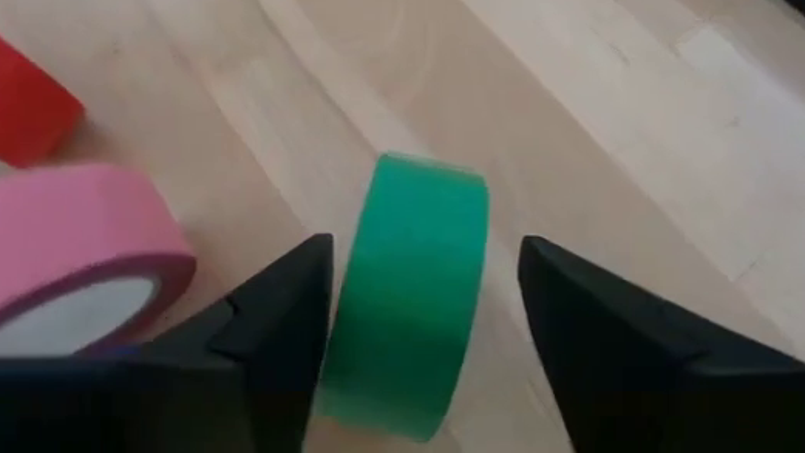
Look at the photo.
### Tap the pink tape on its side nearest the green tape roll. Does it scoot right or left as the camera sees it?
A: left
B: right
A: left

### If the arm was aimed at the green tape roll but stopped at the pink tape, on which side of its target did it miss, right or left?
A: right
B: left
B: left

